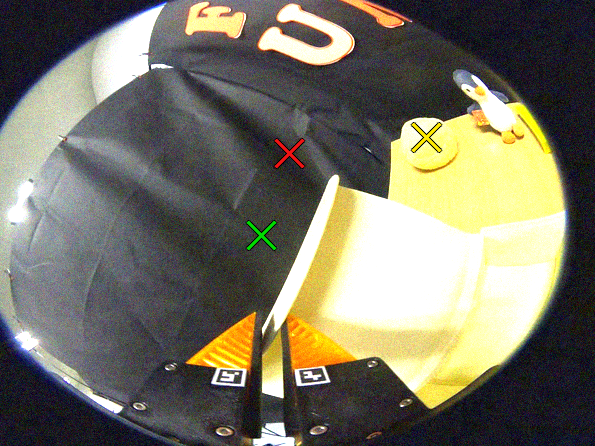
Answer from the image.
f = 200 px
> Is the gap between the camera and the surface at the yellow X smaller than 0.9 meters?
Yes
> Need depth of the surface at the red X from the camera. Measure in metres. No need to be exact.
0.82
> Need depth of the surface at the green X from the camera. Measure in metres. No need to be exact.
0.72
